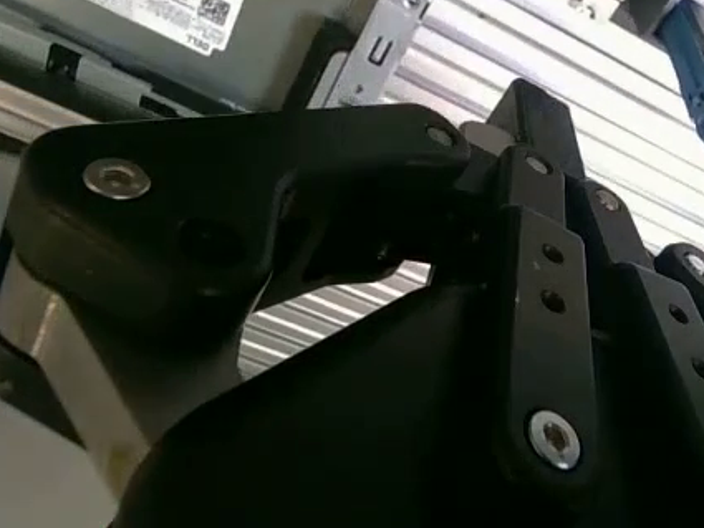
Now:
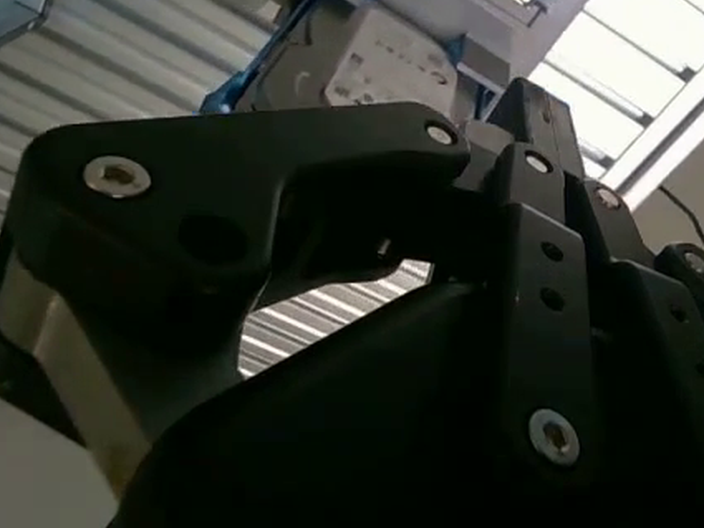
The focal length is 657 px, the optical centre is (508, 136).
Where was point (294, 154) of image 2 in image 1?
on the gripper
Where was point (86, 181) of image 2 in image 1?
on the gripper
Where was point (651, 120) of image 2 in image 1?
out of view
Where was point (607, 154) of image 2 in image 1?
out of view
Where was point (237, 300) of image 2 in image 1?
on the gripper
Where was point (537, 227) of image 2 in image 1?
on the gripper
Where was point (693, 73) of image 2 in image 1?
out of view
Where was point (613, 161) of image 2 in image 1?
out of view
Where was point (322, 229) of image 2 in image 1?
on the gripper
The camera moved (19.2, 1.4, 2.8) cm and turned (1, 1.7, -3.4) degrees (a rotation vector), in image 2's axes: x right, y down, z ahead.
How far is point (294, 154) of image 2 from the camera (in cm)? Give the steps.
In image 1: it moves with the camera, so can't triangulate
Depth by eye ≈ 8.8 cm
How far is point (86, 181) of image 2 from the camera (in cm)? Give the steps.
In image 1: it moves with the camera, so can't triangulate
Depth by eye ≈ 6.9 cm
